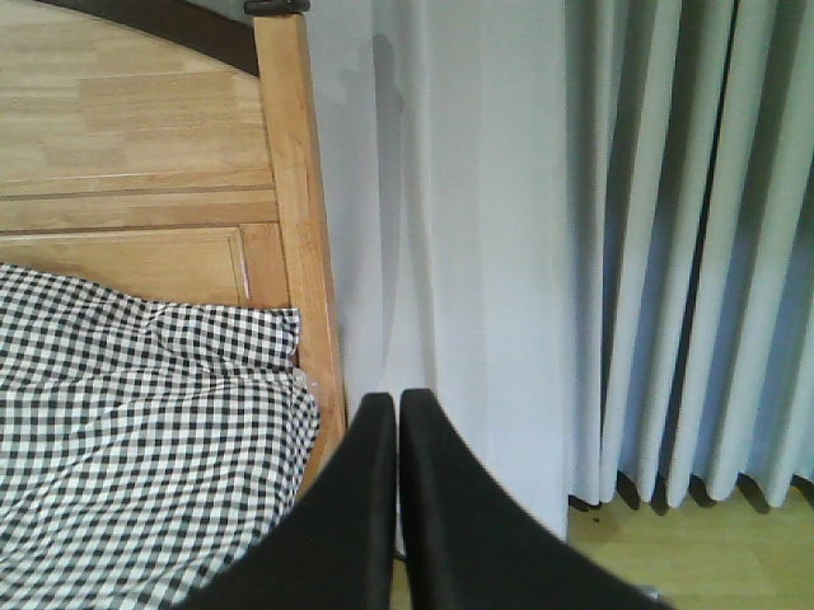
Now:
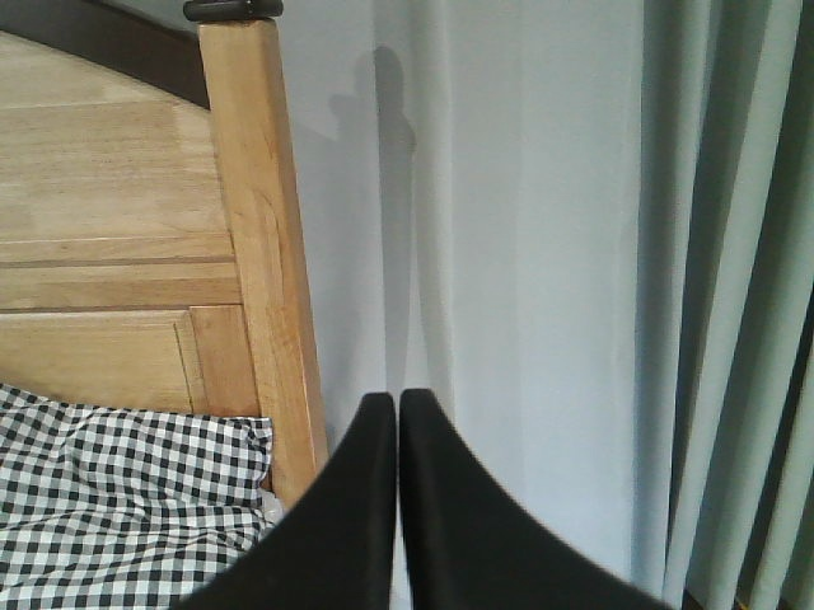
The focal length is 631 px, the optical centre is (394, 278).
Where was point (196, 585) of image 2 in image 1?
[255, 403]
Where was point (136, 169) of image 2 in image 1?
[204, 121]
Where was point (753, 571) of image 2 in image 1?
[669, 448]
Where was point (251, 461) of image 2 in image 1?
[284, 340]
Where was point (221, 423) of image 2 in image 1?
[262, 313]
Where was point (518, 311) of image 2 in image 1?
[480, 232]
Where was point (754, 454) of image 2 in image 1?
[663, 348]
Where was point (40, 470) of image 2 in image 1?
[135, 339]
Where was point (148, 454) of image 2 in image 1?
[210, 332]
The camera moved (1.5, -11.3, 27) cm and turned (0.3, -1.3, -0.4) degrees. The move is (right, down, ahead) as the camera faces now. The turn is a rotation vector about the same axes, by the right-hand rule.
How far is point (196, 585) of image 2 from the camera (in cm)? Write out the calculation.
Same point in image 1: (255, 403)
Lens distortion: small
Corrected for the turn = (255, 403) rotated by (-0.3, 1.3, 0.4) degrees = (269, 405)
Disparity in y = 405 - 585 = -180 px
Pixels from centre = 405 - 278 = 127 px
Depth = (focal length · move down - pixels from centre · move ahead) / disparity = (631 · (-11.3) - 127 · 27) / (-180) = (-7130.3 - 3429) / (-180) = -10559.3 / (-180) = 58.7 cm
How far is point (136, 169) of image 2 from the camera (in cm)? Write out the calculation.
Same point in image 1: (204, 121)
Lens distortion: small
Corrected for the turn = (204, 121) rotated by (-0.3, 1.3, 0.4) degrees = (221, 124)
Disparity in x = 221 - 136 = 85 px
Pixels from centre = 221 - 394 = -173 px
Depth = (focal length · move right - pixels from centre · move ahead) / disparity = (631 · 1.5 - (-173) · 27) / 85 = (946.5 - (-4671)) / 85 = 5617.5 / 85 = 66.1 cm
